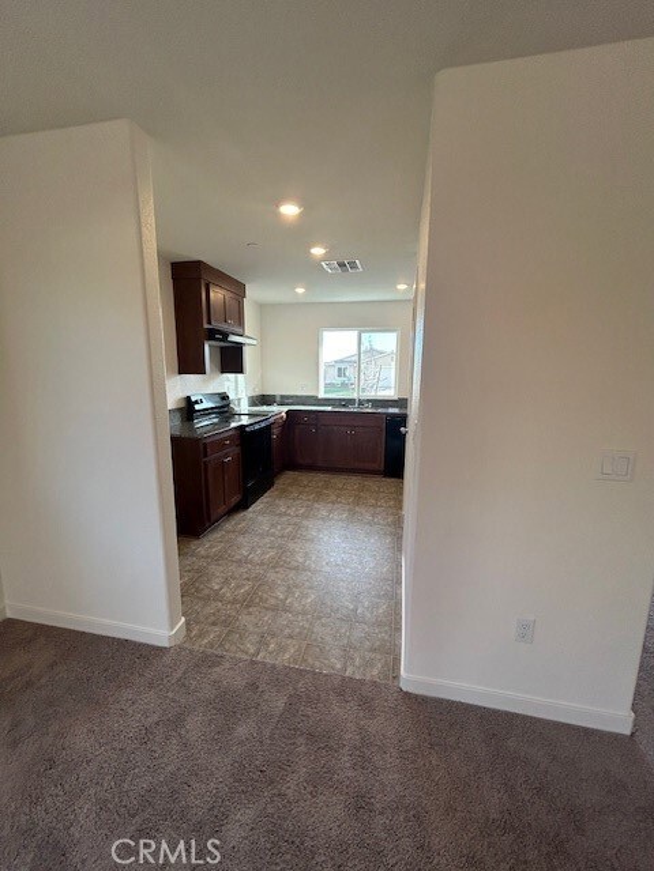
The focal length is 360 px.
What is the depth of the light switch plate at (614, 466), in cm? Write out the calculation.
Opposite edges: (598, 466), (634, 466)
Real size ≈ 13.5 cm
Size in the image = 634 - 598 = 36 px
Distance from the camera = focal length · real size / size in the image = 360 · 13.5 / 36 = 135.0 cm
